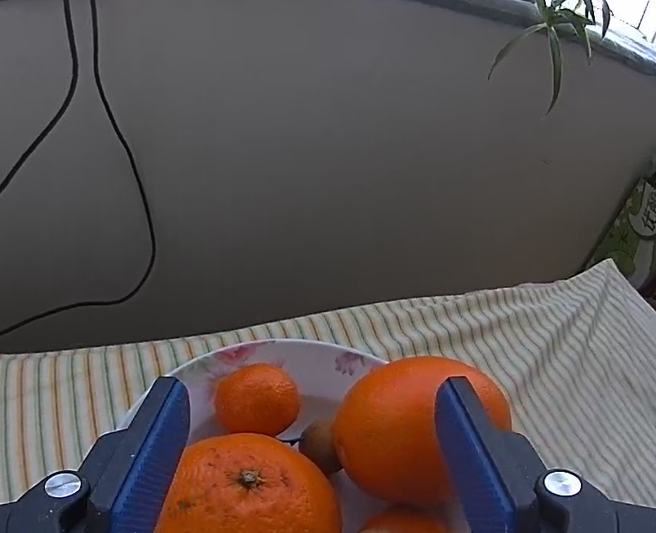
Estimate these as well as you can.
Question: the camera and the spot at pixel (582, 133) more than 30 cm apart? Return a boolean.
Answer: True

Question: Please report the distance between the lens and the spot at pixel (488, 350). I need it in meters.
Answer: 0.321 m

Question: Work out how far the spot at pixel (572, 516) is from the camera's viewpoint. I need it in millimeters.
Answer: 68 mm

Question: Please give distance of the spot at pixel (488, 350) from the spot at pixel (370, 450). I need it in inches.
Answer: 6.6 in

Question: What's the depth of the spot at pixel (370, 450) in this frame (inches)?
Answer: 7.2 in

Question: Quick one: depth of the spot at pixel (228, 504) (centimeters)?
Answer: 15.1 cm

